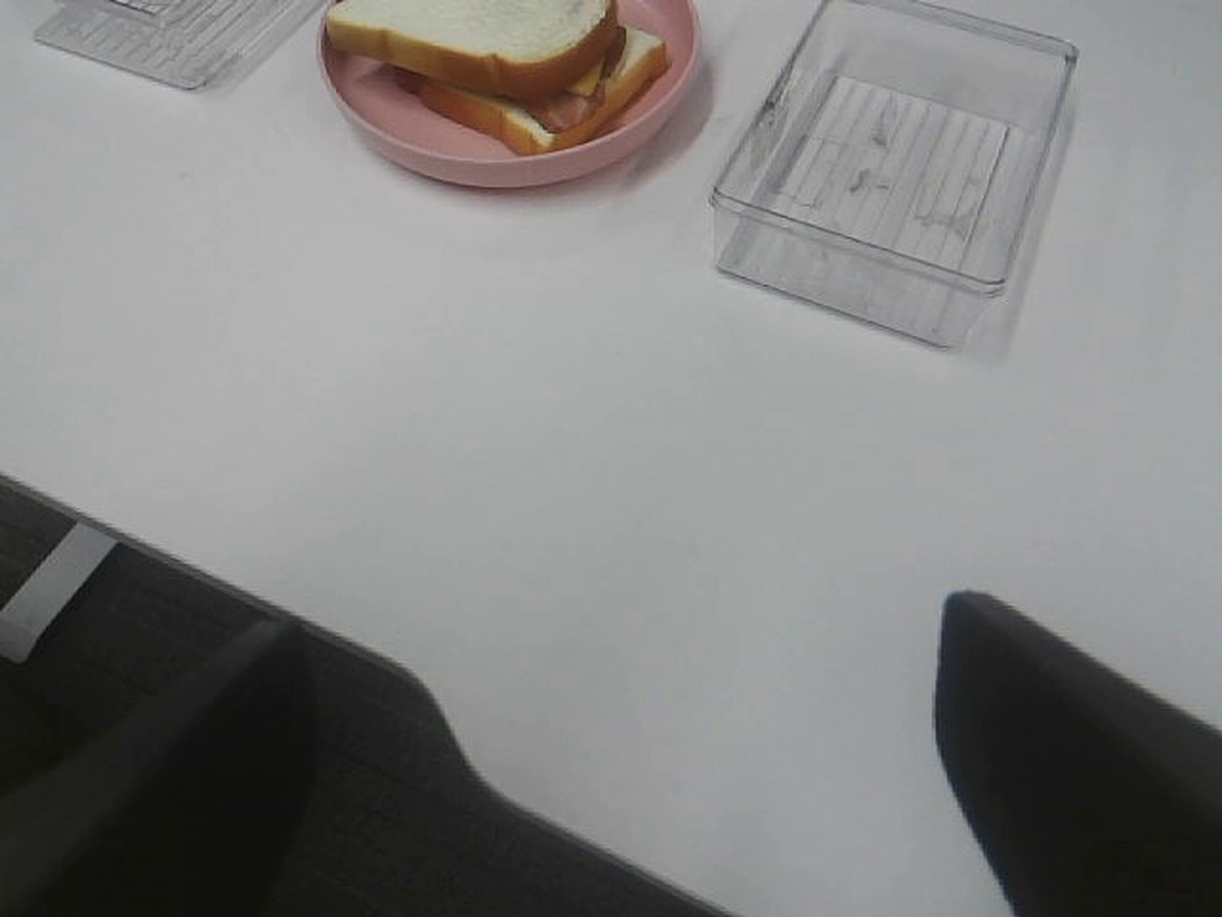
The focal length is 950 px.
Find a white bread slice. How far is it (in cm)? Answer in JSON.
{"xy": [520, 48], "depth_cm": 47.0}
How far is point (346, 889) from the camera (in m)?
1.093
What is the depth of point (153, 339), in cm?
43.6
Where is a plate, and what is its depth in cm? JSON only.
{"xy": [384, 113], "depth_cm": 51.7}
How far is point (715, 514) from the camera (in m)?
0.393
